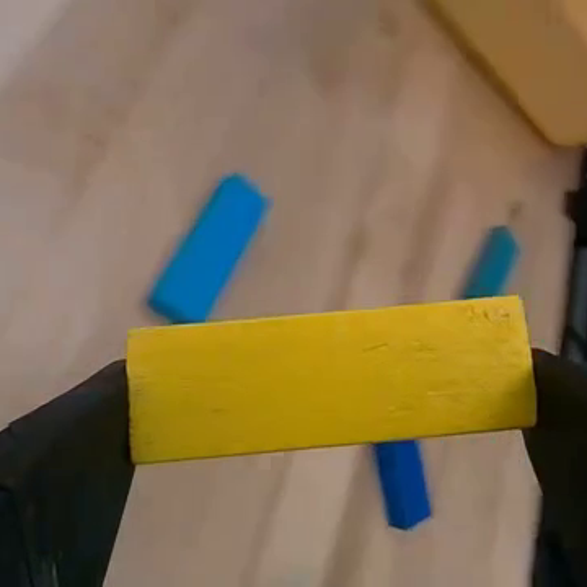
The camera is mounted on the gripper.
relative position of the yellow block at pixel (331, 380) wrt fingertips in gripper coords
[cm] right: 0.2; up: 0.9; back: 1.3
